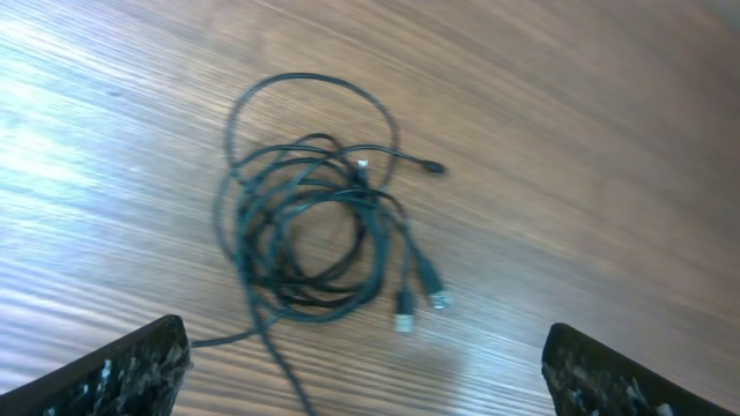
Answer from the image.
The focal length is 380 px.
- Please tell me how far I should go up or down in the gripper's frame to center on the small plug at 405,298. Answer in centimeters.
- Down: 11.3cm.
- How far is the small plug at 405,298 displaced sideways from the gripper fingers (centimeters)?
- Right: 2.6cm.
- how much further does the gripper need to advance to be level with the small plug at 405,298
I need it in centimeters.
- 15.3cm.
